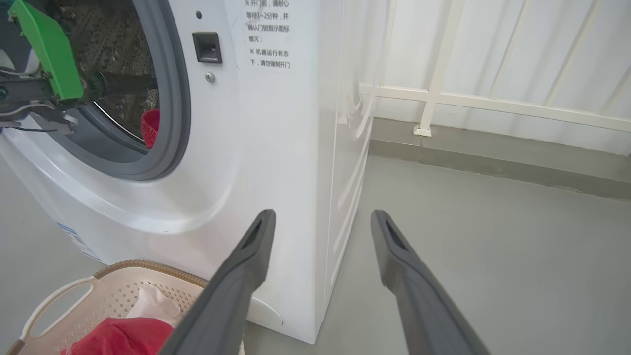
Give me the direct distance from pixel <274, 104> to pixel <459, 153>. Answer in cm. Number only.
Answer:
91.2
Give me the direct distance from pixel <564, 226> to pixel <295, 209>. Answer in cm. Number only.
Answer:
86.4
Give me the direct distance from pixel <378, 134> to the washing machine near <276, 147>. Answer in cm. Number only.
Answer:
82.9
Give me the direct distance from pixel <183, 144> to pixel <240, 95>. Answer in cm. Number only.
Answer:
11.8
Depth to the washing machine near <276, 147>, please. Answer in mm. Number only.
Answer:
189
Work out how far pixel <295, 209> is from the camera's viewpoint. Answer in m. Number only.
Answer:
0.221
